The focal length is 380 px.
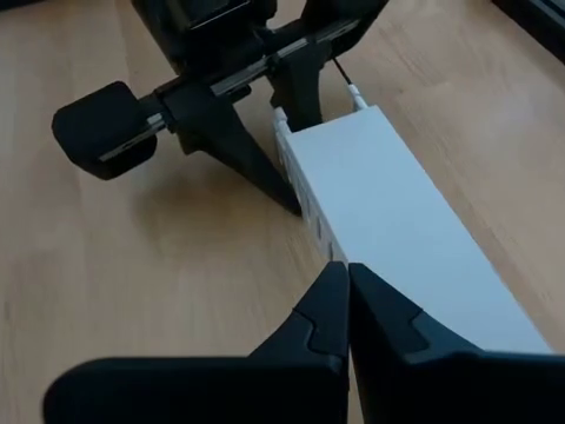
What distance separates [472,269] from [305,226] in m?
0.10

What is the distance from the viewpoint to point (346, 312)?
75mm

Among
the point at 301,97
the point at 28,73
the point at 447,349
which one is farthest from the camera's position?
the point at 28,73

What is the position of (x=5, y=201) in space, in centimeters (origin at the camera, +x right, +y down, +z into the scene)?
(-17.3, -0.6, 25.3)

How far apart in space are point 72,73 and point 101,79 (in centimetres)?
2.8

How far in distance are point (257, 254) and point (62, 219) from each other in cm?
12.2

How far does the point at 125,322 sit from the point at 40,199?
10.7 centimetres

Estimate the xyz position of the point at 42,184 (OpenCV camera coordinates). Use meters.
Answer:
(-0.153, -0.018, 0.257)

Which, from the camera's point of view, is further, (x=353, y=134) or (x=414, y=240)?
(x=353, y=134)

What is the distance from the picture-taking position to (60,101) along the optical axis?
0.30 metres

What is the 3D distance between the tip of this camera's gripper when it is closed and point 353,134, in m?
0.10

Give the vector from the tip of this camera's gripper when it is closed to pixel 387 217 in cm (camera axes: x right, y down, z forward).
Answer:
(2.5, -1.7, 4.8)

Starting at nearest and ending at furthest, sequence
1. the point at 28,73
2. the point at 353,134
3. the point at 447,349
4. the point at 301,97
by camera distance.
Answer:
the point at 447,349 < the point at 353,134 < the point at 301,97 < the point at 28,73

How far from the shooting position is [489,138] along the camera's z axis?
9.30 inches

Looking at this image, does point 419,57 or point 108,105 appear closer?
point 108,105

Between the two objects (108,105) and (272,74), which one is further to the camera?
(272,74)

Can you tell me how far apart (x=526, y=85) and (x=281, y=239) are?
203mm

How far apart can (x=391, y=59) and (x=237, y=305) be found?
211mm

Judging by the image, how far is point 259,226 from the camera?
22.2 cm

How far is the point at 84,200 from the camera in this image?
24.6cm

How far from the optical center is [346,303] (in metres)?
0.08

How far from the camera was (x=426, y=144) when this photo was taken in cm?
23.9

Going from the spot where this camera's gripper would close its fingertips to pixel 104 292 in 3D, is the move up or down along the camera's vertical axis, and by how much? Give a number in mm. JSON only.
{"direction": "down", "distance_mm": 24}

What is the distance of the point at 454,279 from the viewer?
0.14 meters

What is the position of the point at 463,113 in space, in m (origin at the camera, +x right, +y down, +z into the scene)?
(0.120, -0.065, 0.249)

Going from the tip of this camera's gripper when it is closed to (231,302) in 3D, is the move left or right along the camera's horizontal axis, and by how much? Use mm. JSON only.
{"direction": "left", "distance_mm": 44}

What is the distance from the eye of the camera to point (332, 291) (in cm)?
8.4
